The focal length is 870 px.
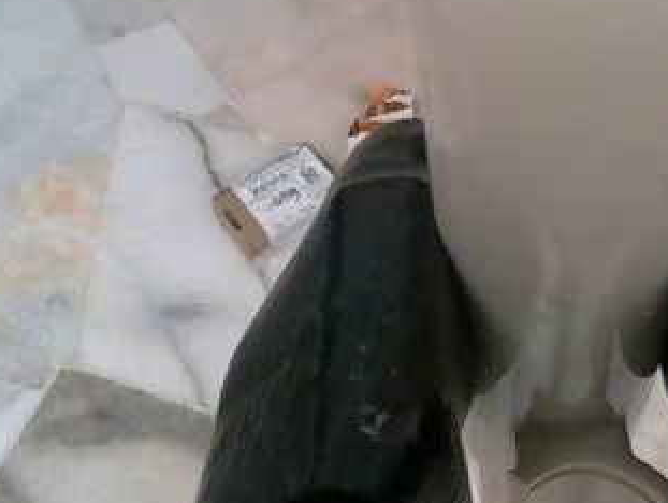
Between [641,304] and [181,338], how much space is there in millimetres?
870

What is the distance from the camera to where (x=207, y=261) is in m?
0.96

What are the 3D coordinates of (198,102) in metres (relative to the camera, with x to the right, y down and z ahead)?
(-0.163, -0.185, 1.090)

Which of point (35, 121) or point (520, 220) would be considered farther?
point (35, 121)

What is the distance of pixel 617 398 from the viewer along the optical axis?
76mm

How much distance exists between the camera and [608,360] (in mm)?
70

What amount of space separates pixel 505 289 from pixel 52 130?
1.09 m

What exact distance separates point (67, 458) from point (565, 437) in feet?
2.79

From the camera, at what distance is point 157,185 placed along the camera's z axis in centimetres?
102.5

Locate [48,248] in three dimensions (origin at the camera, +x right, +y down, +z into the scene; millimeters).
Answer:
(-304, -6, 995)

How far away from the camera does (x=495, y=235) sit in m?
0.06

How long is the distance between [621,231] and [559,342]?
1.2 cm

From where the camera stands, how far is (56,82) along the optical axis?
113.5 cm

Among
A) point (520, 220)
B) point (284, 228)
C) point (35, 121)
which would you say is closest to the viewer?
point (520, 220)

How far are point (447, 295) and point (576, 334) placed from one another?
1.1cm

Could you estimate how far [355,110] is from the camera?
3.452 feet

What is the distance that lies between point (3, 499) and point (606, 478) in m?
0.87

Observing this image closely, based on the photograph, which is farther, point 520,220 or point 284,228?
point 284,228

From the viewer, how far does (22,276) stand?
0.98 m

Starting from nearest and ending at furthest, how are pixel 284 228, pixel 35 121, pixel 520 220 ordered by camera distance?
1. pixel 520 220
2. pixel 284 228
3. pixel 35 121

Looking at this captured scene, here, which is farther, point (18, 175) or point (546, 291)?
point (18, 175)

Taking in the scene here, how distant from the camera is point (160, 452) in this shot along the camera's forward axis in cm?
85.7

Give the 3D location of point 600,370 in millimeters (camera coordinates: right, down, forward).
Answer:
(22, 10, 71)
